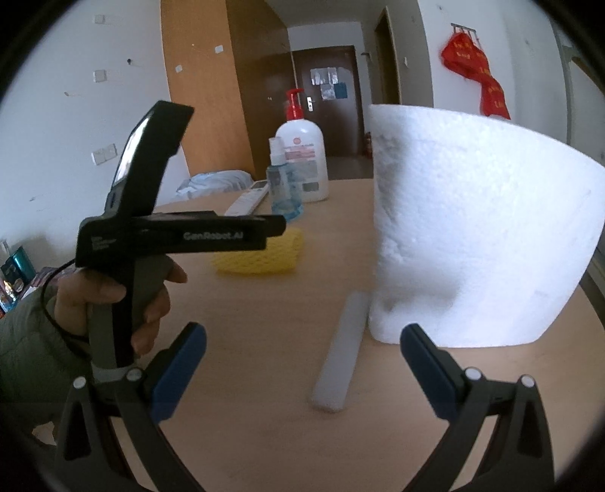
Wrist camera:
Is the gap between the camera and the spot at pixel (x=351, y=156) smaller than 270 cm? Nope
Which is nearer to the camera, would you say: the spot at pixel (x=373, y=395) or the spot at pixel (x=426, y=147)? The spot at pixel (x=426, y=147)
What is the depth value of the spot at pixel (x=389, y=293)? 13 cm
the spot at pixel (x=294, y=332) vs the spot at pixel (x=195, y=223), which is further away The spot at pixel (x=294, y=332)
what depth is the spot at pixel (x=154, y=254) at 11 cm
